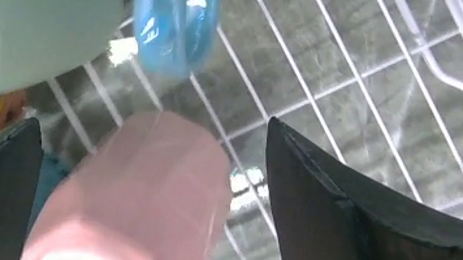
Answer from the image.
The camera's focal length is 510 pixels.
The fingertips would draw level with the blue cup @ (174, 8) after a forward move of 5.1 centimeters.
